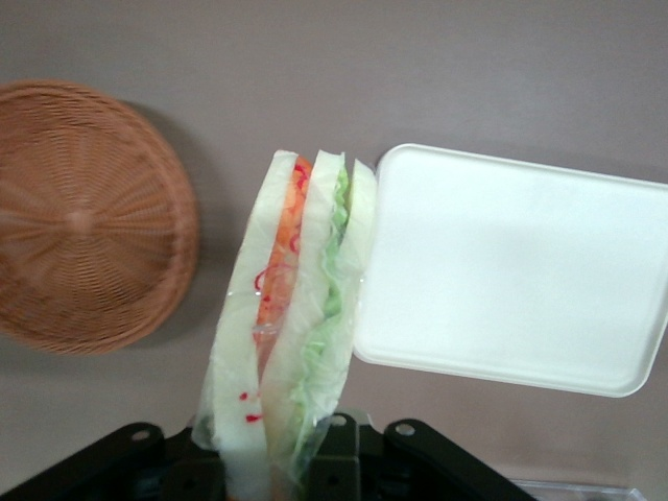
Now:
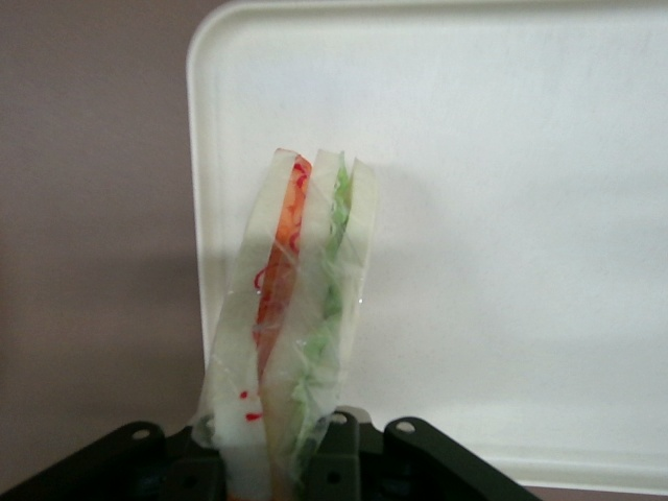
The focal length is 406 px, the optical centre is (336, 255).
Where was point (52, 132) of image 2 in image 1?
hidden
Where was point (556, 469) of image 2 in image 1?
[513, 375]
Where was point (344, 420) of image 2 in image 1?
on the gripper
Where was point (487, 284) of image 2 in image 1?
[496, 283]
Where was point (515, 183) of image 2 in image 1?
[516, 238]
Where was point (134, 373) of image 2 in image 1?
hidden
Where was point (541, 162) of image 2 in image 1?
[529, 231]
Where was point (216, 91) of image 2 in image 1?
[388, 175]
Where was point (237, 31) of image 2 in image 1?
[404, 150]
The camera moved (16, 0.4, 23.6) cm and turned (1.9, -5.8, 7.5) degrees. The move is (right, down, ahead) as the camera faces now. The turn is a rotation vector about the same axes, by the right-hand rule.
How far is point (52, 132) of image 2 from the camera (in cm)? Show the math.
Match in image 1: hidden, so can't triangulate
Depth ≈ 23.7 cm
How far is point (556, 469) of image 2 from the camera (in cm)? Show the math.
Match in image 1: (513, 375)
Lens distortion: small
Without the rotation = (513, 375) rotated by (-1.9, 5.8, -7.5) degrees = (583, 368)
Parallax in y = 368 - 469 = -101 px
Pixels from centre = 368 - 255 = 113 px
Depth = (focal length · move down - pixels from centre · move ahead) / parallax = (406 · 0.4 - 113 · 23.6) / (-101) = (162.4 - 2666.8) / (-101) = -2504.4 / (-101) = 24.8 cm
